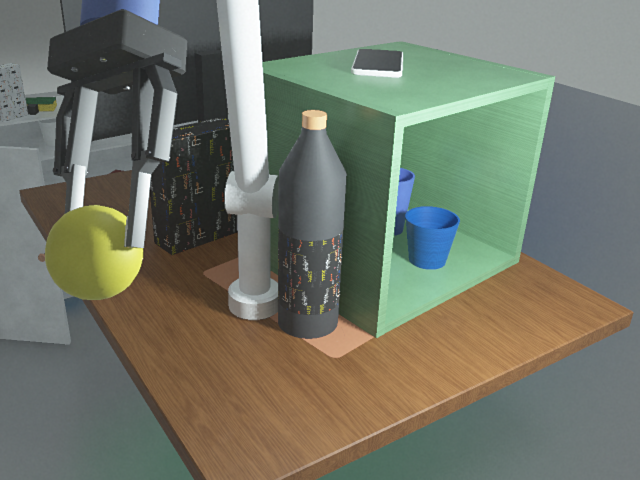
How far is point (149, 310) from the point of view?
98.4 cm

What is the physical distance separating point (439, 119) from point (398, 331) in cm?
41.9

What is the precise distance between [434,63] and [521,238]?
12.92 inches

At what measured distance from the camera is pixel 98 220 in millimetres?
444

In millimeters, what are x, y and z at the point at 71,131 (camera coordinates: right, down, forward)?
(-186, -81, 497)

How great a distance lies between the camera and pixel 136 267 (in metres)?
0.461

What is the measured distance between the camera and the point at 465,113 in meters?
1.131

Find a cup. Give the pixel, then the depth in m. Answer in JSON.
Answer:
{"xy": [430, 241], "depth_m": 1.056}

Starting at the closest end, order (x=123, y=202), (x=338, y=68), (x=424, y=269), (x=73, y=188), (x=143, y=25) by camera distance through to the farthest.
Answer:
(x=143, y=25), (x=73, y=188), (x=338, y=68), (x=424, y=269), (x=123, y=202)

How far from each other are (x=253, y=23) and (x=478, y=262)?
577 mm

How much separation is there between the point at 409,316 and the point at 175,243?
16.49 inches

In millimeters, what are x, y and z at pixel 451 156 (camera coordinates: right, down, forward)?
(233, -148, 1180)

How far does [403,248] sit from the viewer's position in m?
1.152

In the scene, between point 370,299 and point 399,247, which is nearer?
point 370,299

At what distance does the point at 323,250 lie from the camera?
874mm

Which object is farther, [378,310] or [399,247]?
[399,247]

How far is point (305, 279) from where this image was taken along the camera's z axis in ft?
2.921

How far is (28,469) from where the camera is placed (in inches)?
70.54

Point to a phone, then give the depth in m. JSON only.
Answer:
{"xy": [378, 63], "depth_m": 1.008}
